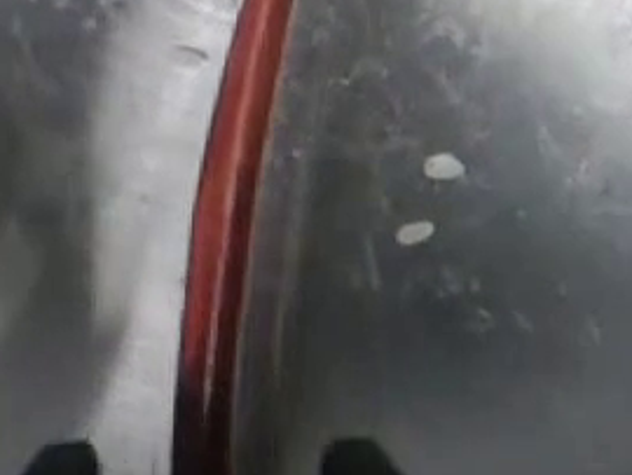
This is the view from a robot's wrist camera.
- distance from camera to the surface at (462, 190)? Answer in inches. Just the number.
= 5.8
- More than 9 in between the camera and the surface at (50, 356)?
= no
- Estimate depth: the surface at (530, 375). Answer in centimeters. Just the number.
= 14.4
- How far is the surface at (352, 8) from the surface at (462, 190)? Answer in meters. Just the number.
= 0.028
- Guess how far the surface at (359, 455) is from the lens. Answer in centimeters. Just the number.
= 11.2
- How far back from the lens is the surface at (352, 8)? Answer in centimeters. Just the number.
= 15.1
